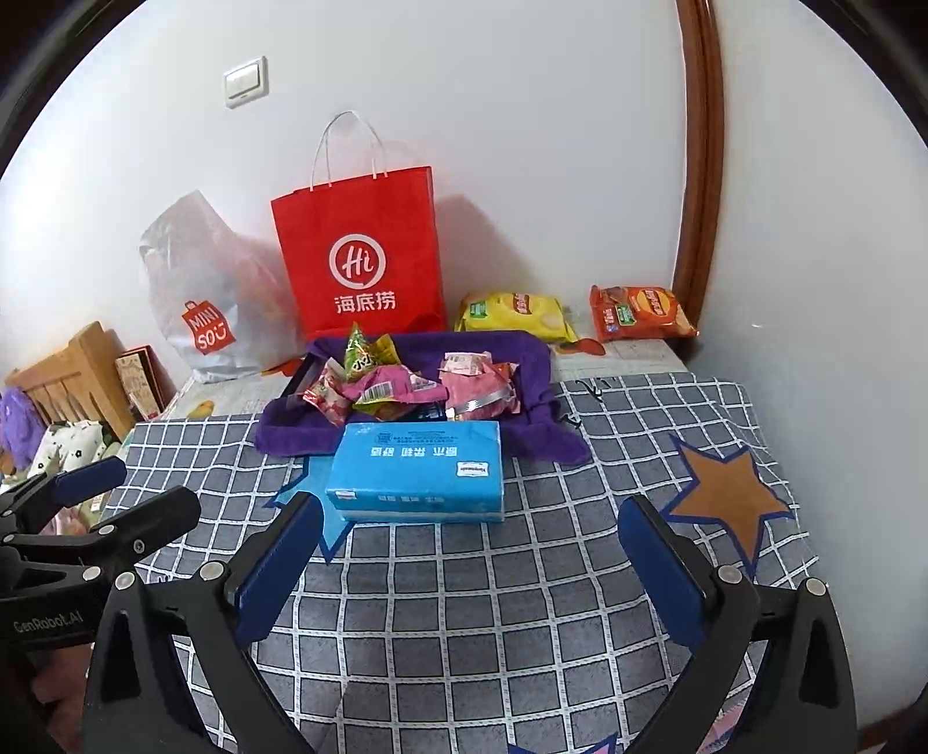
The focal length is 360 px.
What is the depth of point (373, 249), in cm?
45.3
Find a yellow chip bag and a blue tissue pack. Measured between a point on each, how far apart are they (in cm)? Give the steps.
Yellow chip bag: at (539, 315), depth ≈ 55.6 cm
Blue tissue pack: at (398, 472), depth ≈ 29.8 cm
Offset in the image plane ≈ 25.9 cm
Depth offset = 55.6 - 29.8 = 25.8 cm
Distance = √(offset in the image plane² + depth offset²) = √(25.9² + 25.8²) = 36.6 cm
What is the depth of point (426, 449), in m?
0.315
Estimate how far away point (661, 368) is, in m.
0.501
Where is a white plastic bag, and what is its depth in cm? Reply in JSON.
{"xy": [220, 297], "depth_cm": 42.3}
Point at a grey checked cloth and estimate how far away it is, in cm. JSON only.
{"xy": [459, 637], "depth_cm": 22.9}
